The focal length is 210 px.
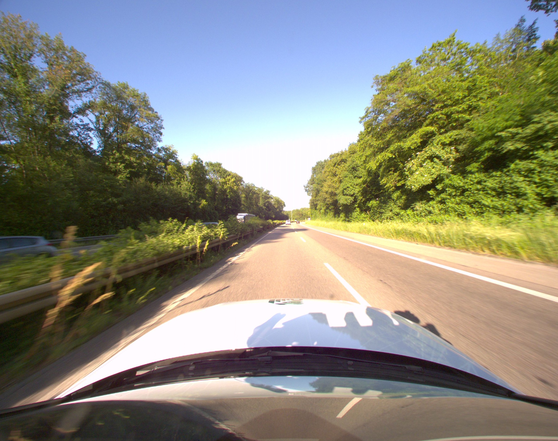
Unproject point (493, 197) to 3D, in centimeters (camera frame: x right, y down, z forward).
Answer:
(1237, -128, 1229)

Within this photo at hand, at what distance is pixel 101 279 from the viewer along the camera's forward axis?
3414mm

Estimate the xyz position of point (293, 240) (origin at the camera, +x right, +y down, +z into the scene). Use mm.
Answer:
(853, 1622, 16311)

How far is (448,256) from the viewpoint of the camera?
8.30 meters

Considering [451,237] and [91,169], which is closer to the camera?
[451,237]

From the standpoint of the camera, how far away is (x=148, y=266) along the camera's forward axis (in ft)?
15.5

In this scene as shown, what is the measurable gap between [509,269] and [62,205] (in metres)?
28.7

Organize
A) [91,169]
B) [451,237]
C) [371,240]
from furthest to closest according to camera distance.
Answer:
1. [91,169]
2. [371,240]
3. [451,237]

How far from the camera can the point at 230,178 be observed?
71.5 metres

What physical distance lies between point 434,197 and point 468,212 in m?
3.87

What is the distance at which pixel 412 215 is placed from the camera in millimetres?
20016

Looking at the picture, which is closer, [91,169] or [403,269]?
[403,269]

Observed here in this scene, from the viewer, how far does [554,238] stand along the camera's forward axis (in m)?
6.59

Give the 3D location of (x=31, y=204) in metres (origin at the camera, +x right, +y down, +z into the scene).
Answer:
(-20.56, -1.21, 17.09)

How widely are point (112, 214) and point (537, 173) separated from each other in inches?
1388

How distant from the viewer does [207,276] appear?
19.0 feet

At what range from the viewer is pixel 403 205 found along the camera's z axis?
847 inches

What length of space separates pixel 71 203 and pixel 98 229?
12.0 ft

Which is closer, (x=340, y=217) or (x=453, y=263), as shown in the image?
(x=453, y=263)

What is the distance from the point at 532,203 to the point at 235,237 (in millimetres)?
15563

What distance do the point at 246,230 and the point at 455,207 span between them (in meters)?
15.2

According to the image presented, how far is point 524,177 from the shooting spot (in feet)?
34.7

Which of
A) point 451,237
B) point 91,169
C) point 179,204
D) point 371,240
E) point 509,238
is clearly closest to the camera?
point 509,238
